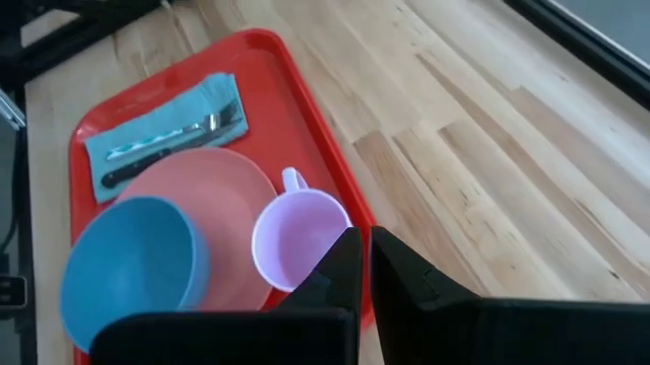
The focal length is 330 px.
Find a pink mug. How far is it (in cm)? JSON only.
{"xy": [303, 221], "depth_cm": 32.7}
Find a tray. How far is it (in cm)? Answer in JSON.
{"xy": [287, 140], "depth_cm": 42.1}
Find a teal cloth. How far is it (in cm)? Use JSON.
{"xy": [206, 97], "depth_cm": 47.4}
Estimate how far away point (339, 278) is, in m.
0.068
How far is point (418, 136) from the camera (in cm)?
38.6
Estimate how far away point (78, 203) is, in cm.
44.3
